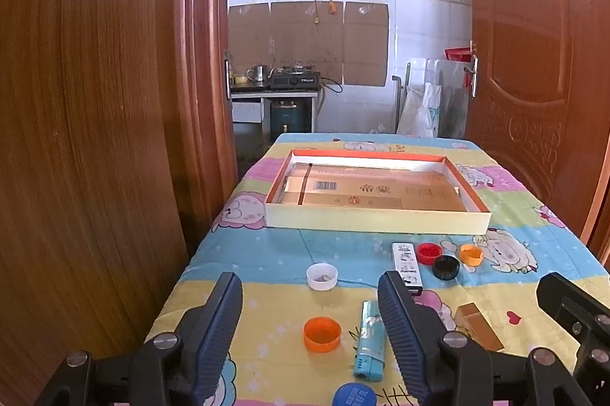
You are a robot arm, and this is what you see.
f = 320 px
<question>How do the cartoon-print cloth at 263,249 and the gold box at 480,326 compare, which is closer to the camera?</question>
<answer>The gold box.</answer>
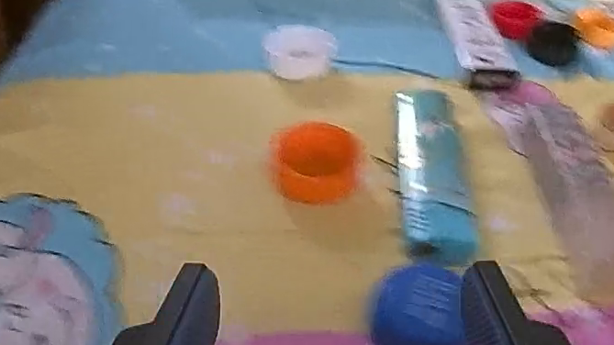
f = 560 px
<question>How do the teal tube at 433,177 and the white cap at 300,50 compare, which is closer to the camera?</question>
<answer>The teal tube.</answer>
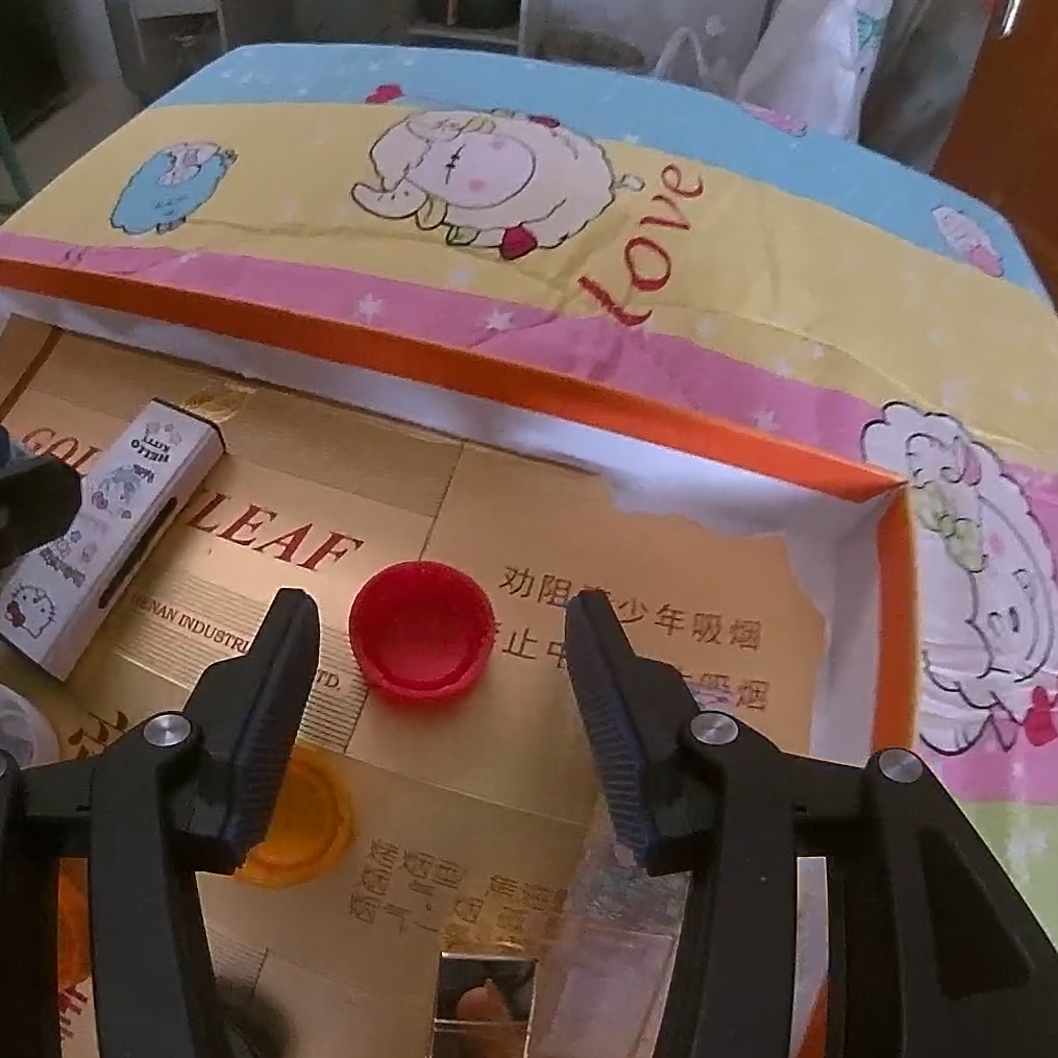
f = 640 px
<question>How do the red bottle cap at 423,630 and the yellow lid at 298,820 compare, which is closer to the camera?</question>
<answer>The yellow lid.</answer>
